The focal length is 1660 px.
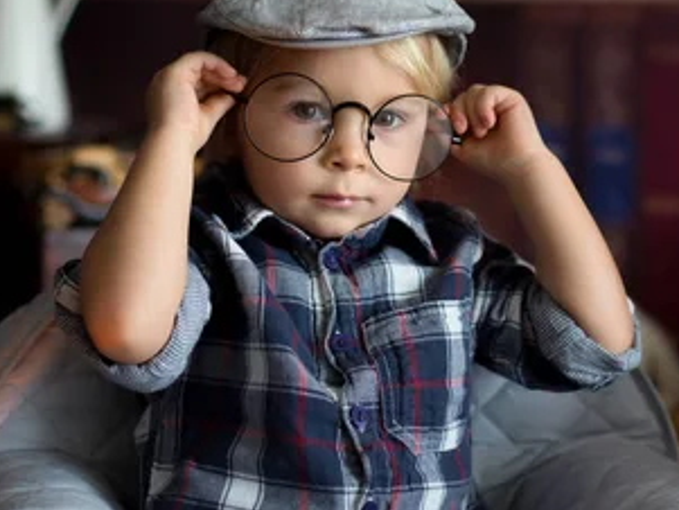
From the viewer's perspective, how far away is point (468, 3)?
8.82 ft

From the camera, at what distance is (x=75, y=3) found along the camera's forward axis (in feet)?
9.11

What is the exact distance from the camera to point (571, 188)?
1486 millimetres

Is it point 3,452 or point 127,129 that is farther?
point 127,129

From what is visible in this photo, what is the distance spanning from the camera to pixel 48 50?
2586 mm

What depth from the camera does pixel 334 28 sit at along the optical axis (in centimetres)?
140

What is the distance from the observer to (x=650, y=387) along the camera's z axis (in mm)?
1654

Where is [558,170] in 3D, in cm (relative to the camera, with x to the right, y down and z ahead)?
(20, -8, 149)

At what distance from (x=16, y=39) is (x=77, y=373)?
3.55 feet

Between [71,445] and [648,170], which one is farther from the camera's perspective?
[648,170]

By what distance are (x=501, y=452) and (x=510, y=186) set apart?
303mm

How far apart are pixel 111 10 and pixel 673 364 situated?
1.09 meters

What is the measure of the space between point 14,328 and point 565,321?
526mm

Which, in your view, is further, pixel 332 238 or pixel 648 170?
pixel 648 170

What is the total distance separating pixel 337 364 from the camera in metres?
1.48

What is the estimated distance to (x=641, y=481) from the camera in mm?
1477

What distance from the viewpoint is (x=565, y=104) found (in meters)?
2.71

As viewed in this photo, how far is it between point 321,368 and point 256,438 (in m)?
0.09

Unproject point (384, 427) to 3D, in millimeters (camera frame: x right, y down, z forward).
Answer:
(40, 152, 1474)

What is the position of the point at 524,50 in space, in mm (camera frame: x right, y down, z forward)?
(303, -335, 2711)

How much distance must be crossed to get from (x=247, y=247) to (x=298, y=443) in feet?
0.62
